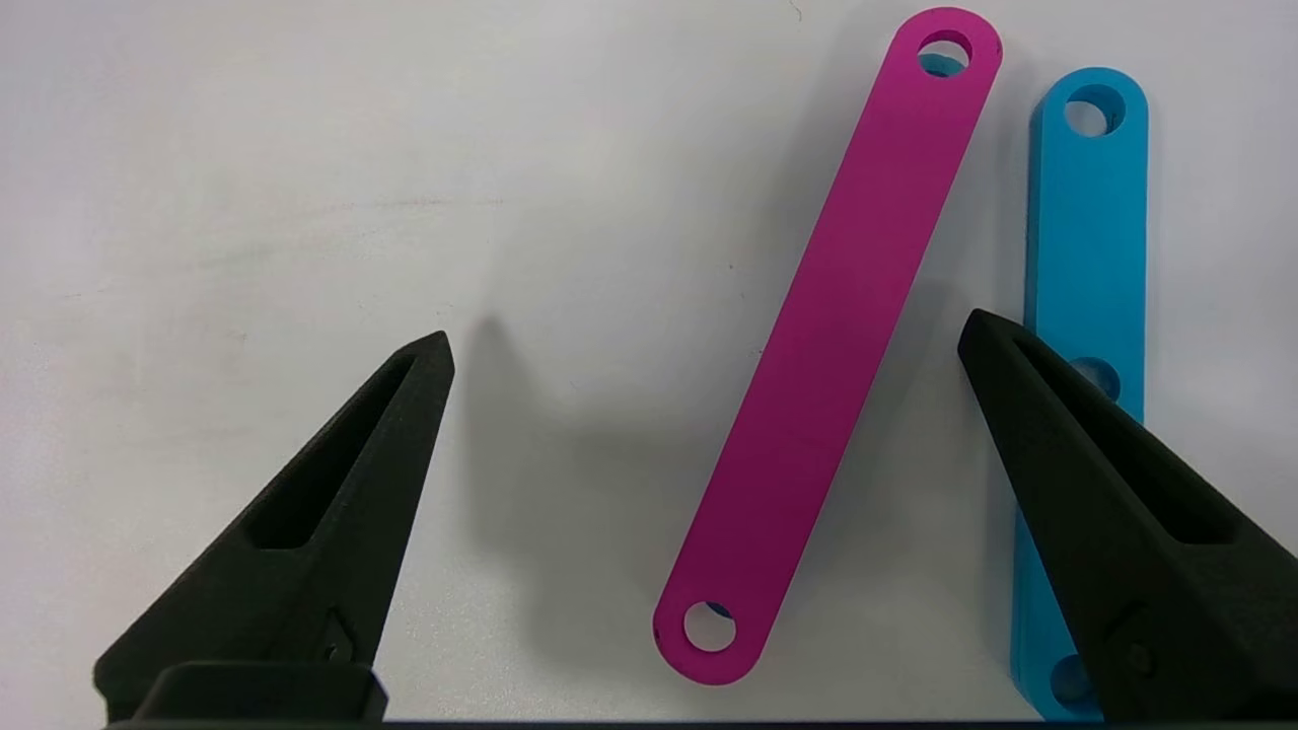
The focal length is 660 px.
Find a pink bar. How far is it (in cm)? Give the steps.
Location: (799, 412)
Endpoints: (775, 322), (878, 365)
Size in pixels = √((878 − 775)² + (365 − 322)²) = 112 px
Actual size ≈ 1.9 cm
Depth = focal length × actual size / size in pixels = 660 × 1.9 / 112 = 11.2 cm
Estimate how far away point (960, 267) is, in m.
0.128
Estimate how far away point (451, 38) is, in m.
0.153
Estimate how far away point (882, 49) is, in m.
0.135
